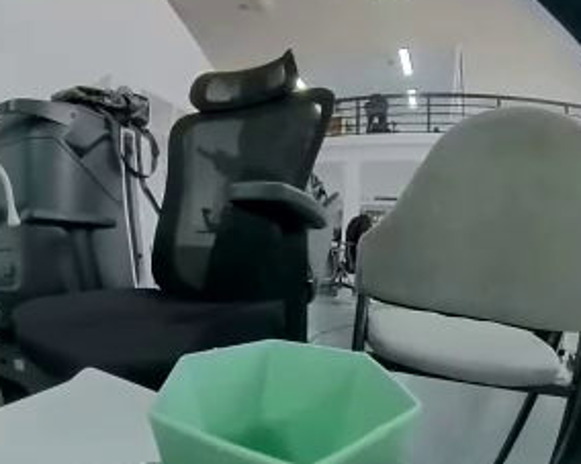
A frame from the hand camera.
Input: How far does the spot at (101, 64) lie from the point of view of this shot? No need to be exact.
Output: 209 cm
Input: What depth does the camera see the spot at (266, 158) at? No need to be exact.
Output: 81 cm
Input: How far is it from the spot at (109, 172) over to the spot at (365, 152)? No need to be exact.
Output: 485 cm
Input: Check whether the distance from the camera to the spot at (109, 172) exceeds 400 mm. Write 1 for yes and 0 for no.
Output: 1
